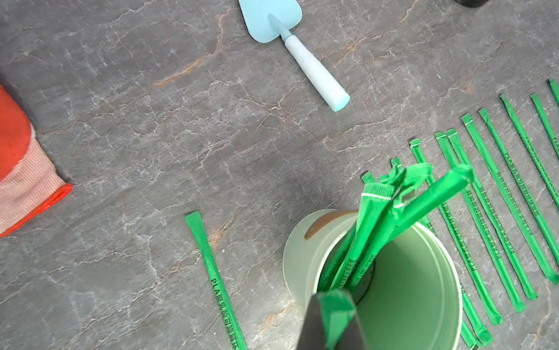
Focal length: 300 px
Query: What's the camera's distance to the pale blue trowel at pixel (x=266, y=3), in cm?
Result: approx. 35.0 cm
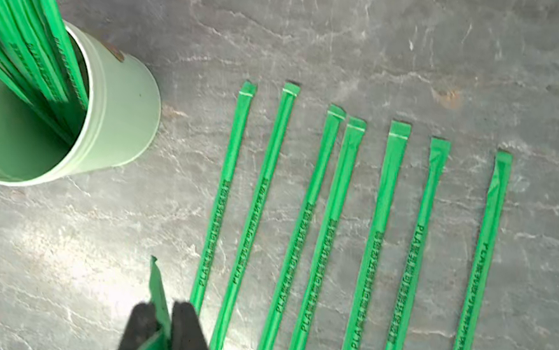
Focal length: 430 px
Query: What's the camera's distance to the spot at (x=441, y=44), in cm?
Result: approx. 39.5 cm
